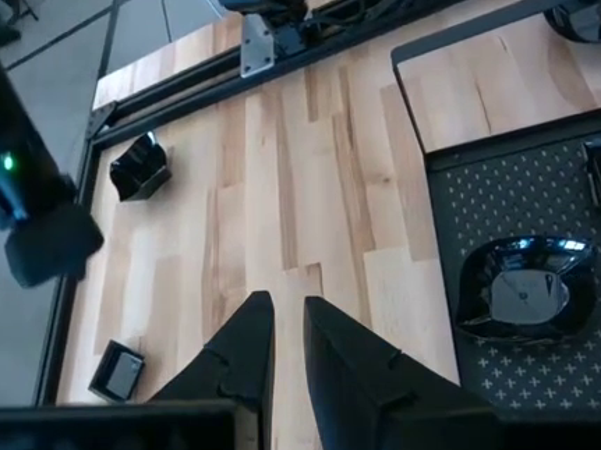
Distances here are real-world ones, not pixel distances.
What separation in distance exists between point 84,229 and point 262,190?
0.868 feet

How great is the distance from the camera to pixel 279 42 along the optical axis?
58.6 cm

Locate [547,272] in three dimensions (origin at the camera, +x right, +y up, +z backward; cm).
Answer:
(18.0, -3.5, -35.2)

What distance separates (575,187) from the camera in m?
0.401

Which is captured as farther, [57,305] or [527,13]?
[57,305]

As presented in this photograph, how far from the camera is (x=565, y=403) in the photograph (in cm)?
33.8

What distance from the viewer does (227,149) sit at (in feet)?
1.940

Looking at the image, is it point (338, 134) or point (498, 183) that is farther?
point (338, 134)

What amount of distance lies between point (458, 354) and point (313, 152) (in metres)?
0.268

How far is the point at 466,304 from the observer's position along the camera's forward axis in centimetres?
37.9

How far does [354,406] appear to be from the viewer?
7.0cm

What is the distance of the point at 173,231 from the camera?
0.568m

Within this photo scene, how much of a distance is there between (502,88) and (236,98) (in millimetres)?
331

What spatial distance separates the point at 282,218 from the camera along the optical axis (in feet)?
1.670

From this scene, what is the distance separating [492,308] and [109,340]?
0.410m

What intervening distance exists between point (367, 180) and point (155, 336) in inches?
11.73

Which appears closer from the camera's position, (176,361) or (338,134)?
(176,361)

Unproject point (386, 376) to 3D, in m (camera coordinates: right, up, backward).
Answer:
(0.013, -0.023, -0.068)

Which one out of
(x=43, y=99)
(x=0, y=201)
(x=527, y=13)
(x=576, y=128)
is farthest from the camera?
(x=43, y=99)

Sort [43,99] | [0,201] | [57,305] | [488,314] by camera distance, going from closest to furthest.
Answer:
[0,201] < [488,314] < [57,305] < [43,99]

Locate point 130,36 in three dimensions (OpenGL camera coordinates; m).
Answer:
(-1.003, 1.109, -2.572)

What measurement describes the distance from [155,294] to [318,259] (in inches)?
8.37

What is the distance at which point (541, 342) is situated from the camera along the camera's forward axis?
35.2 centimetres
